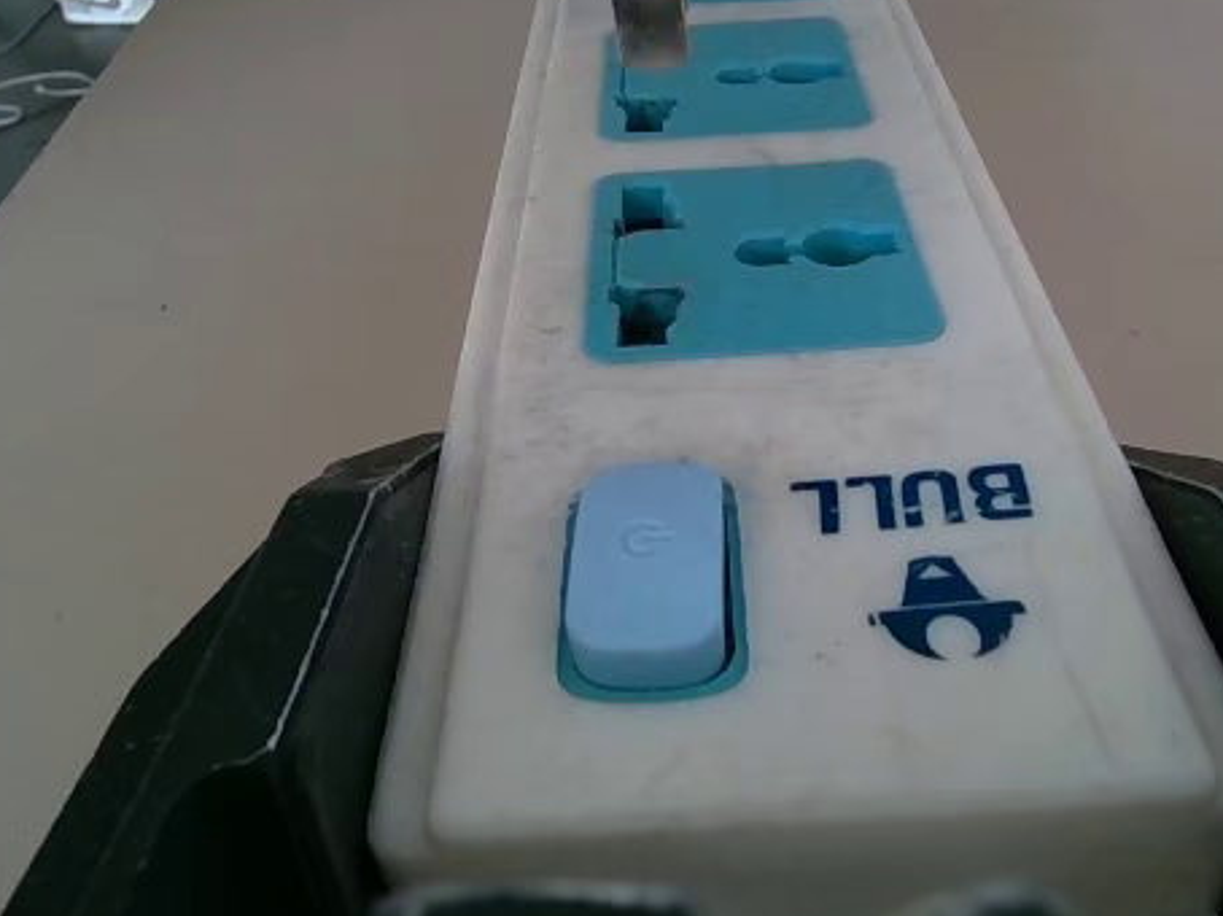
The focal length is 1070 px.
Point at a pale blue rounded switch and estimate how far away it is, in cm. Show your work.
Pixel: (647, 564)
Edges: (568, 578), (727, 574)
Size in the image = sqrt((727 - 568)**2 + (578 - 574)**2) = 159 px
True size ~ 1.1 cm
Distance = focal length * true size / size in the image = 1070 * 1.1 / 159 = 7.4 cm
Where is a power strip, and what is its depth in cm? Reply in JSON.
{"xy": [761, 286], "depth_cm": 10.1}
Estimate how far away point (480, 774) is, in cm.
6.5
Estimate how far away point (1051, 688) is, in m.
0.067
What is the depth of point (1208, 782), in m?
0.062
